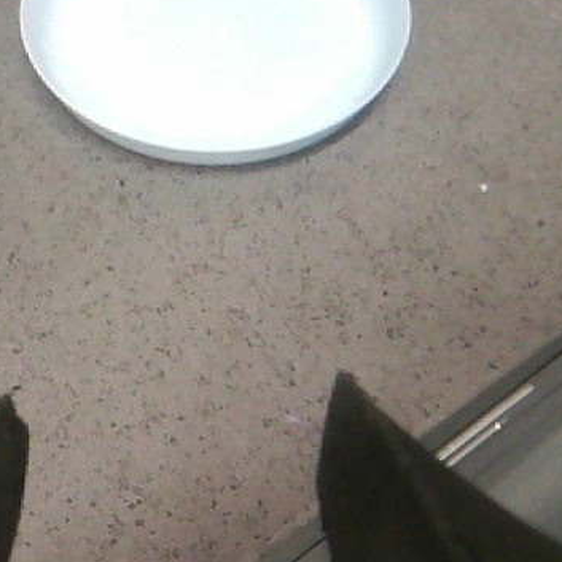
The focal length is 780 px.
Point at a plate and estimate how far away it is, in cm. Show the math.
Pixel: (198, 43)
Endpoints: (24, 44), (406, 44)
Apparent size = 406 - 24 = 382 px
Actual size: about 17.5 cm
Depth = focal length * actual size / apparent size = 780 * 17.5 / 382 = 35.7 cm
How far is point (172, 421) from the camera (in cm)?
28.2
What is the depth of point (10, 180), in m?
0.343
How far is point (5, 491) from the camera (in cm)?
11.1
